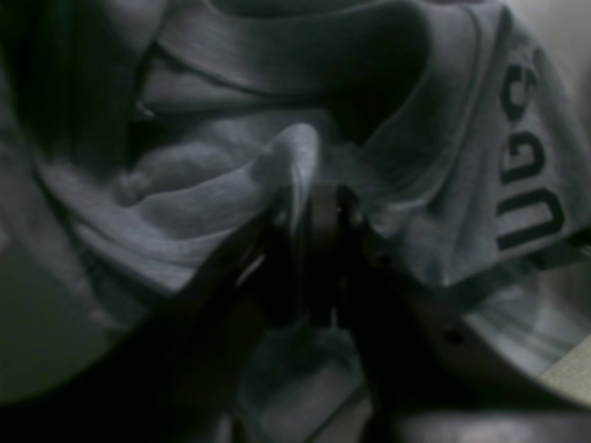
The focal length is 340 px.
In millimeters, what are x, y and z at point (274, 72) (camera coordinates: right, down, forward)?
(-9, -68, 155)

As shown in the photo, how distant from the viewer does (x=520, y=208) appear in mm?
143

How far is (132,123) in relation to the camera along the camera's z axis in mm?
157

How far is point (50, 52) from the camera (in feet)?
0.485

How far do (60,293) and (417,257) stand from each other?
16.9 centimetres

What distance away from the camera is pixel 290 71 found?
154 millimetres

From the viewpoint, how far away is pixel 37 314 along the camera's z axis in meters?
0.166

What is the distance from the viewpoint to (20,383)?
163 mm

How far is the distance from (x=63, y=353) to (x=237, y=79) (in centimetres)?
15.3

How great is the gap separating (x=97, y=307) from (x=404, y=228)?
0.447 ft

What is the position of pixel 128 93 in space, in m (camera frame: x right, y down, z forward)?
(-0.073, -0.056, 0.151)

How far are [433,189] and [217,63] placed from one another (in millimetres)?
110

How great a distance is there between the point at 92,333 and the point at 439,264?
0.535 feet

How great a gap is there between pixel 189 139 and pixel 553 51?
0.652ft

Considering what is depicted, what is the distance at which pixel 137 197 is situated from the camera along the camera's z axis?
6.12 inches

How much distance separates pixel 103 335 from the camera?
0.528ft

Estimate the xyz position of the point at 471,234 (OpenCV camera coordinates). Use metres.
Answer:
(0.076, 0.005, 0.140)

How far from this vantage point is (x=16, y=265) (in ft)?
0.559
